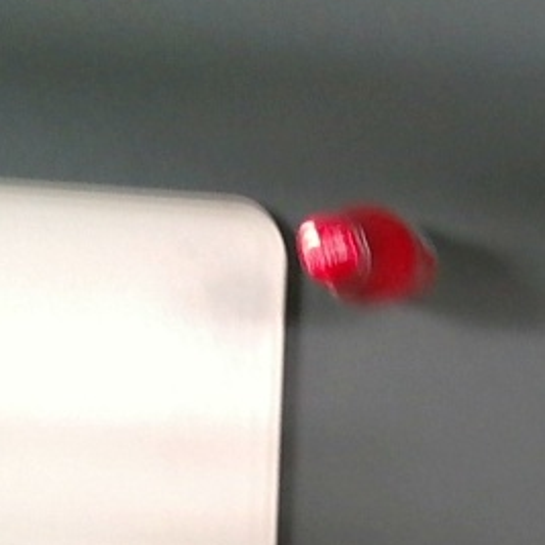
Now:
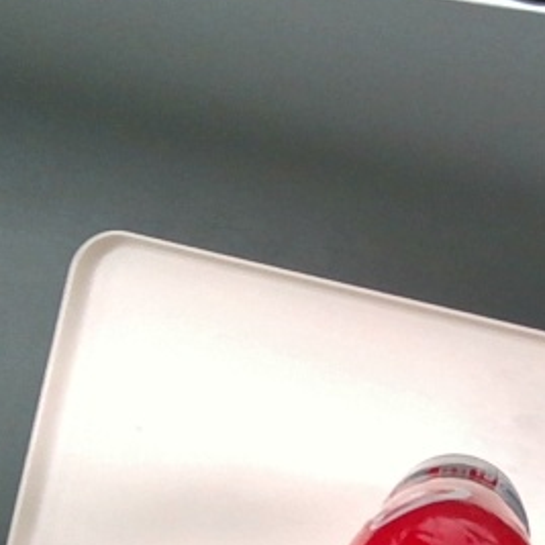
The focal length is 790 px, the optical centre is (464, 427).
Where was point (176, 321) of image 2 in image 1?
out of view
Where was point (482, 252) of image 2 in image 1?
[139, 126]
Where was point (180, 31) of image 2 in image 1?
out of view
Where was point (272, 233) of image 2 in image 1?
out of view
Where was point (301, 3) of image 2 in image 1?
out of view
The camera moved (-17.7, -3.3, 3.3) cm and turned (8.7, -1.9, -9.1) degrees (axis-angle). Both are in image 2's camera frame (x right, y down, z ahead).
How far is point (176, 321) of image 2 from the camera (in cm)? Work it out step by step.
In image 1: out of view, so can't triangulate
Depth by eye ~ 52.7 cm
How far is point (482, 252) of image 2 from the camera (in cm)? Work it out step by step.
In image 1: (139, 126)
Lens distortion: small
Corrected for the turn = (139, 126) rotated by (-8.7, 1.9, 9.1) degrees = (223, 217)
Disparity in x = 223 - 482 = -259 px
Pixels from centre = 223 - 464 = -241 px
Depth = (focal length * move right - pixels from centre * move ahead) / disparity = (790 * (-17.7) - (-241) * 3.3) / (-259) = (-13983 - (-795.3)) / (-259) = -13187.7 / (-259) = 50.9 cm
